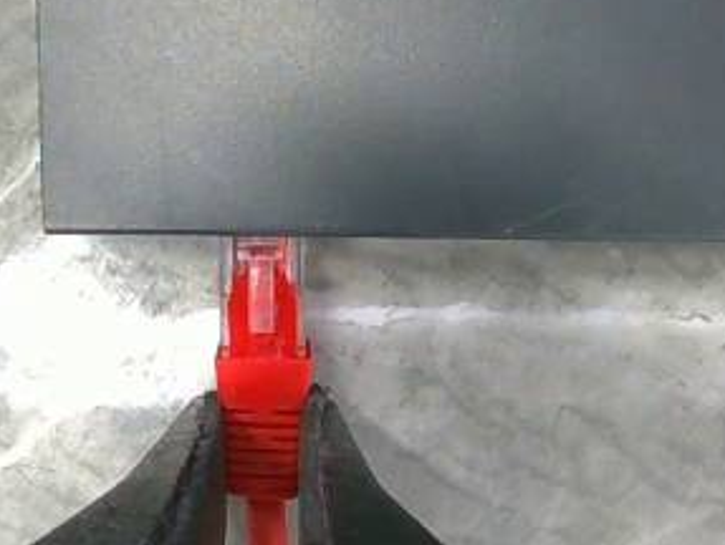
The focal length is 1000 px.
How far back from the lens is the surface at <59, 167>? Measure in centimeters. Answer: I'd estimate 11.9 cm.
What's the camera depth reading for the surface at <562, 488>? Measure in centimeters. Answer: The camera is 15.6 cm from the surface at <562, 488>.
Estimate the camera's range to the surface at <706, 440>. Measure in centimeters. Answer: Roughly 15.5 cm from the viewpoint.
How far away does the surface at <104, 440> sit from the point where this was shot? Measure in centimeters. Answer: The camera is 15.2 cm from the surface at <104, 440>.
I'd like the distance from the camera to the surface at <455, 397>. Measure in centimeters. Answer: 15.3 cm or so.
